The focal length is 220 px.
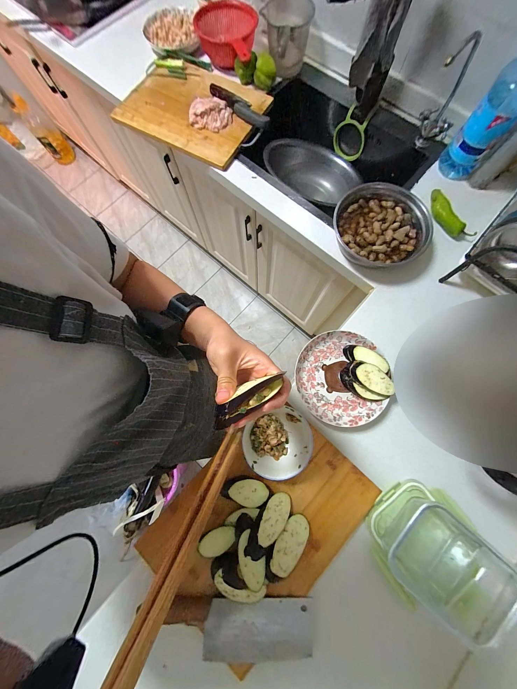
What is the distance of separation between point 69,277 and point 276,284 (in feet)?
3.01

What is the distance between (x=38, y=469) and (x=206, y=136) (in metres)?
0.83

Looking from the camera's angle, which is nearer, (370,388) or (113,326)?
(113,326)

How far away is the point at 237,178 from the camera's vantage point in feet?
2.05

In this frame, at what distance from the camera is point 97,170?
1605 mm

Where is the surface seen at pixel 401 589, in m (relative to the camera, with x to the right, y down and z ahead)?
(0.254, 0.436, 0.392)

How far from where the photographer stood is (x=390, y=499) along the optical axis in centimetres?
43.2

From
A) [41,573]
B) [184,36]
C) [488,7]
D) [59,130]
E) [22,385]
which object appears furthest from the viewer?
[59,130]

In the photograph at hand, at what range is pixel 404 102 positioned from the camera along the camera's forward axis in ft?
2.06

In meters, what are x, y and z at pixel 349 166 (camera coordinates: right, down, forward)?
(0.325, -0.639, 0.790)

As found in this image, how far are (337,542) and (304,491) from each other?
10.5 centimetres

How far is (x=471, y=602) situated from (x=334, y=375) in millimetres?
447

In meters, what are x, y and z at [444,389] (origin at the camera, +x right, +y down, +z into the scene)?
(0.426, 0.103, 0.505)

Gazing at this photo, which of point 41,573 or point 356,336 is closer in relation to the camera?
point 356,336

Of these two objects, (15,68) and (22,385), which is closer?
(22,385)

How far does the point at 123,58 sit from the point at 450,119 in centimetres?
103.4

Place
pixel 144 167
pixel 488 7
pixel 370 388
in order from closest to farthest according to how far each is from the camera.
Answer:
pixel 370 388
pixel 488 7
pixel 144 167

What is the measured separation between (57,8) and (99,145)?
0.43 m

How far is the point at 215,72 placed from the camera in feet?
2.24

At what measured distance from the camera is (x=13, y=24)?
30.45 inches

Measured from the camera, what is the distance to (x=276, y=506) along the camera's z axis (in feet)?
1.34

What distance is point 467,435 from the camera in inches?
18.30

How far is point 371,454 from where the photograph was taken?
463 mm
